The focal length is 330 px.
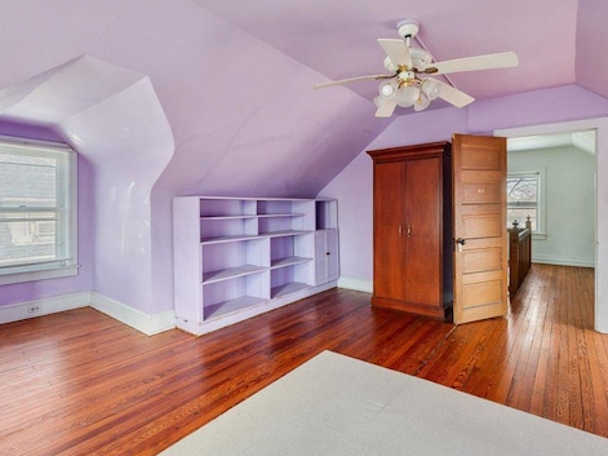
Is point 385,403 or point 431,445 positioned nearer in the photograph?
point 431,445

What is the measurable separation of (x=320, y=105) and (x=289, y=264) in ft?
6.64

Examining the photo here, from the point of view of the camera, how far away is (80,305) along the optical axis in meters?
4.32

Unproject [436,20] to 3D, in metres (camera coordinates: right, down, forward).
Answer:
(0.89, -1.39, 2.14)

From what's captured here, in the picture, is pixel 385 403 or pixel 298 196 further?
pixel 298 196

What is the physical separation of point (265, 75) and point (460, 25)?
5.05 ft

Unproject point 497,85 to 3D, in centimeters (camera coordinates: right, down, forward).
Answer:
(201, -148, 334)

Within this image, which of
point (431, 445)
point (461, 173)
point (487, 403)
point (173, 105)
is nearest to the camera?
point (431, 445)

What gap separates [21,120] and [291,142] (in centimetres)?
299

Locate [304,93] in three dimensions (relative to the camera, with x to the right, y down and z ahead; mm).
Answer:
(3, -1350, 3254)

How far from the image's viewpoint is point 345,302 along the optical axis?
4349mm

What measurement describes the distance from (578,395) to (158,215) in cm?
375

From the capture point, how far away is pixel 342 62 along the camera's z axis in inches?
112

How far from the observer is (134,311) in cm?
361

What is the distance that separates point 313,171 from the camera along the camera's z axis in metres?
4.64

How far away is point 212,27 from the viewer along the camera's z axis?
222 cm

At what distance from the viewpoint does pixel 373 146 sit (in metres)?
4.69

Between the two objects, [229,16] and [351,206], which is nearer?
[229,16]

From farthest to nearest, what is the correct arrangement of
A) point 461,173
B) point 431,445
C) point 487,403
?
point 461,173 > point 487,403 > point 431,445

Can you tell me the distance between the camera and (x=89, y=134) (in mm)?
3558

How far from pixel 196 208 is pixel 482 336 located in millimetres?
3064

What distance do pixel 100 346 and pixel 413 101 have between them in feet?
11.2

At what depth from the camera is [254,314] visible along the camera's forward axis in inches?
154
